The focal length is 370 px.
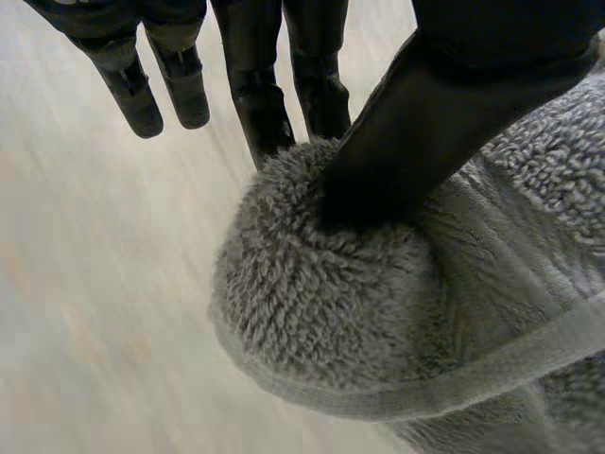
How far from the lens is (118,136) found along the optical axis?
0.572 meters

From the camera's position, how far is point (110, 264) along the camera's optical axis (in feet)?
1.750

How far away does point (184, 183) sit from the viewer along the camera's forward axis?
57.3cm

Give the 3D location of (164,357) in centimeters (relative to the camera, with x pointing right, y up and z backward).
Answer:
(-20.0, -18.3, -53.3)

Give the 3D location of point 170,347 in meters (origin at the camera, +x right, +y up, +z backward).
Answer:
(-0.193, -0.171, -0.538)

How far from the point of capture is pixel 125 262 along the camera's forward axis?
1.763 ft

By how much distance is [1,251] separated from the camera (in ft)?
1.632

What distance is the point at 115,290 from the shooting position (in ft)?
1.740

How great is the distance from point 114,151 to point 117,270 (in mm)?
183

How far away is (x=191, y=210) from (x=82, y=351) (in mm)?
245

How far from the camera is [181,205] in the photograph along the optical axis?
0.567m

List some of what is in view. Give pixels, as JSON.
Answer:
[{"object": "towel", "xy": [378, 313]}]

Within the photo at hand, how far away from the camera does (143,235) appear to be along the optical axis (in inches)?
21.58

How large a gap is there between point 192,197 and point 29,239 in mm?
227

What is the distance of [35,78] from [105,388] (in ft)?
1.531
